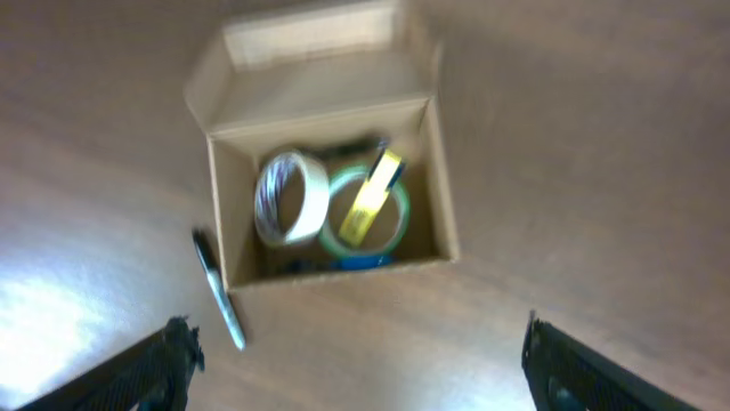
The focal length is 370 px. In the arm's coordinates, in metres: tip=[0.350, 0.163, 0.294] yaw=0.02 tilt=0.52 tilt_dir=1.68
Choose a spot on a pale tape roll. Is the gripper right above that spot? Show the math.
Pale tape roll: at (290, 161)
Going straight down, the gripper lands at: (375, 266)
Error right in the picture ≈ -0.086 m
Error up in the picture ≈ 0.102 m
Picture right, in the arm's axes = (cos(yaw), sin(yaw)) = (cos(0.02), sin(0.02)) = (1.000, 0.020)
Picture up, in the arm's axes = (-sin(yaw), cos(yaw)) = (-0.020, 1.000)
Move = error right × picture right + error up × picture up = -0.086 × (1.000, 0.020) + 0.102 × (-0.020, 1.000) = (-0.088, 0.100) m
New position = tip + move = (0.350, 0.163) + (-0.088, 0.100) = (0.262, 0.263) m
Distance to move = √((-0.088)² + 0.100²) = 0.133 m
Lined up (within 0.02 m)? 0.133 ≥ 0.02, so no
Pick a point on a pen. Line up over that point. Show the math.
Pen: at (199, 235)
Going straight down, the gripper lands at: (375, 266)
Error right in the picture ≈ -0.195 m
Error up in the picture ≈ 0.026 m
Picture right, in the arm's axes = (cos(yaw), sin(yaw)) = (cos(0.02), sin(0.02)) = (1.000, 0.020)
Picture up, in the arm's axes = (-sin(yaw), cos(yaw)) = (-0.020, 1.000)
Move = error right × picture right + error up × picture up = -0.195 × (1.000, 0.020) + 0.026 × (-0.020, 1.000) = (-0.196, 0.022) m
New position = tip + move = (0.350, 0.163) + (-0.196, 0.022) = (0.154, 0.185) m
Distance to move = √((-0.196)² + 0.022²) = 0.197 m
Lined up before the move (within 0.02 m)? 0.197 ≥ 0.02, so no
